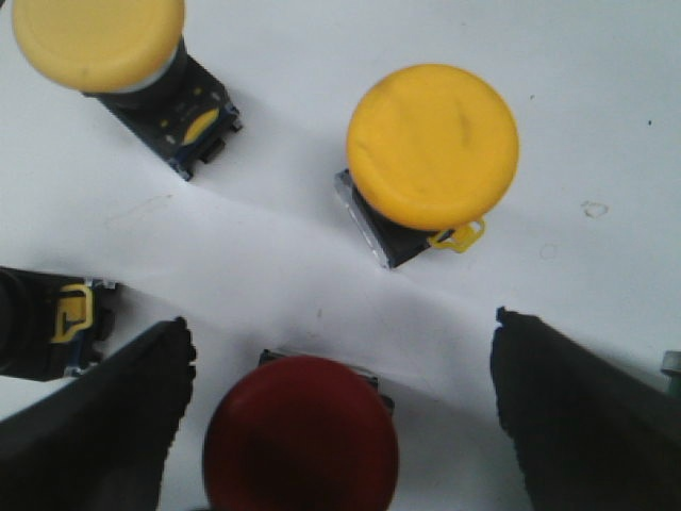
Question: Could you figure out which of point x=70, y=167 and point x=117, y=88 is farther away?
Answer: Point x=70, y=167

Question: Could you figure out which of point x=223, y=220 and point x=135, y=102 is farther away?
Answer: Point x=223, y=220

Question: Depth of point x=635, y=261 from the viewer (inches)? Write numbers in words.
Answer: Seven inches

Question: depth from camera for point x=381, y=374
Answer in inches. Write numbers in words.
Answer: Seven inches

